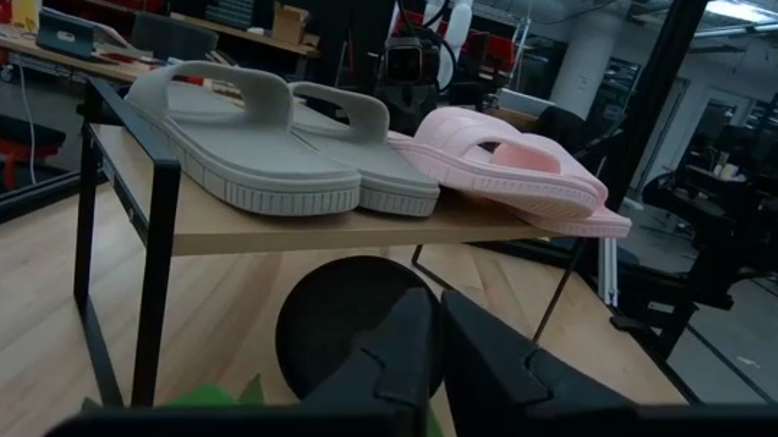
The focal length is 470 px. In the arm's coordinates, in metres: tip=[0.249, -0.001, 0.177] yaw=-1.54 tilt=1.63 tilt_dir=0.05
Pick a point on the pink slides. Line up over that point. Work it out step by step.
Pink slides: pixel (505, 166)
Going straight down, the gripper lands: below the picture
Gap right in the picture ≈ 0.061 m
Gap up in the picture ≈ 0.215 m
Picture right, in the arm's axes = (cos(yaw), sin(yaw)) = (cos(-1.54), sin(-1.54)) = (0.031, -1.000)
Picture up, in the arm's axes = (-sin(yaw), cos(yaw)) = (1.000, 0.031)
Move = gap right × picture right + gap up × picture up = 0.061 × (0.031, -1.000) + 0.215 × (1.000, 0.031) = (0.217, -0.054) m
New position = tip + move = (0.249, -0.001) + (0.217, -0.054) = (0.466, -0.055) m
Length of the move = √(0.217² + (-0.054)²) = 0.224 m
Already lined up (within 0.02 m)? 0.224 ≥ 0.02, so no
